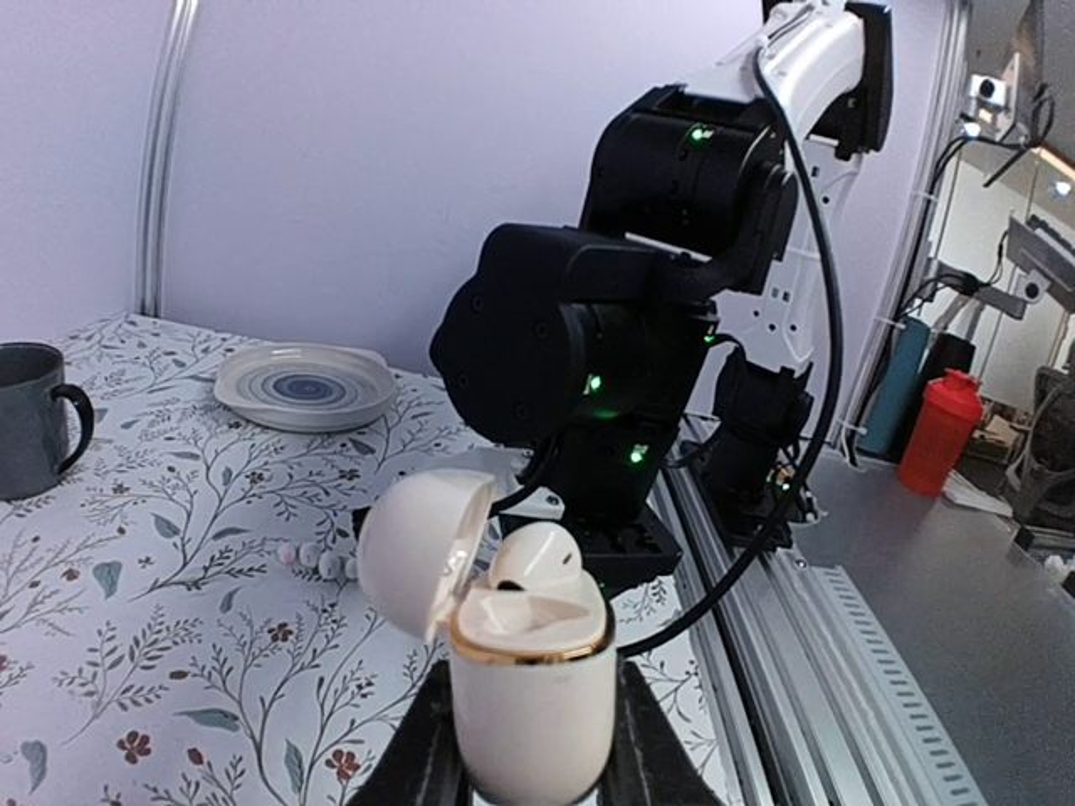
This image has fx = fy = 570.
Which of the cream-white charging case or the earbud at (540, 558) is the shorter distance from the camera? Format: JSON
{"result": "cream-white charging case"}

